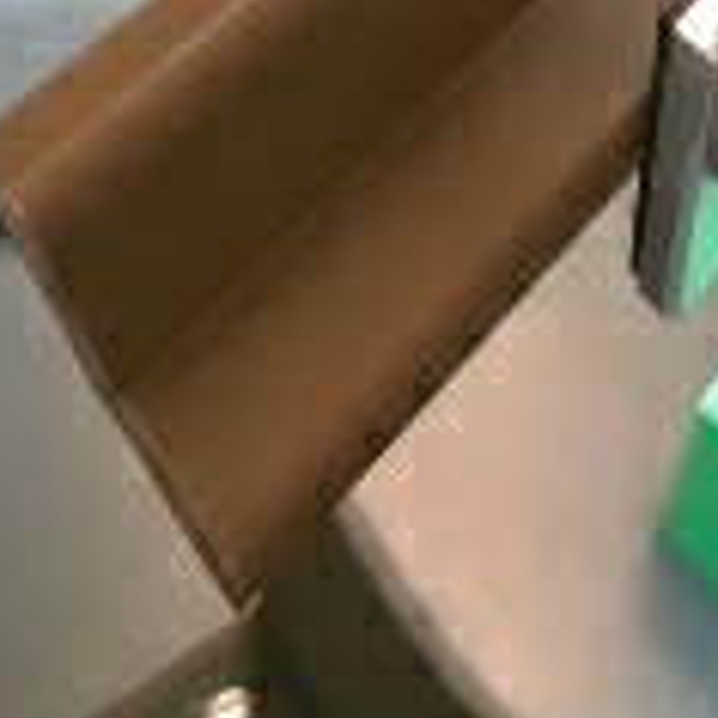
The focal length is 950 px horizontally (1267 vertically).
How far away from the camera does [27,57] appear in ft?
1.282

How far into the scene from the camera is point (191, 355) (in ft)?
0.402

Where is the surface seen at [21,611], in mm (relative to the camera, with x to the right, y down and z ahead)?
(-95, 53, 288)

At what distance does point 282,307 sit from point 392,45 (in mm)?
31

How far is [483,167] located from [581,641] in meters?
0.208

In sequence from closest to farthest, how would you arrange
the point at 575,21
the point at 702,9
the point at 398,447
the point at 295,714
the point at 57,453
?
the point at 702,9 < the point at 575,21 < the point at 295,714 < the point at 57,453 < the point at 398,447

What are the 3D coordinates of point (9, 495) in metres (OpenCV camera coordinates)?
(-0.107, 0.031, 0.312)

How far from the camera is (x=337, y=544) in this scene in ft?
0.809

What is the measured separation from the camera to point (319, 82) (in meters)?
0.124

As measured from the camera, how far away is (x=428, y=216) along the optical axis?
0.128 metres

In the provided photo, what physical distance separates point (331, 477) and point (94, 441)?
0.229 m

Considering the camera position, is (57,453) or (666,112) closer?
(666,112)

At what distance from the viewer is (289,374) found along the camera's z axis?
0.395 feet

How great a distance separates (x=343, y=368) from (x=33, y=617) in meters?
0.198

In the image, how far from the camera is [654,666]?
0.308 meters

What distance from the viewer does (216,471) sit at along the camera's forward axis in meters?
0.117

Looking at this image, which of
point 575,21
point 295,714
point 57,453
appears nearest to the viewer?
point 575,21

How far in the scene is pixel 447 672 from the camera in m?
0.225

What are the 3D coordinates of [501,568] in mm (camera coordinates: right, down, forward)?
(49, 53, 323)

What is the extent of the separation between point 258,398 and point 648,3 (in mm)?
73

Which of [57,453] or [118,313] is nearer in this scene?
[118,313]

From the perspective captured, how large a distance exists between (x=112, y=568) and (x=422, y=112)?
20.0 centimetres
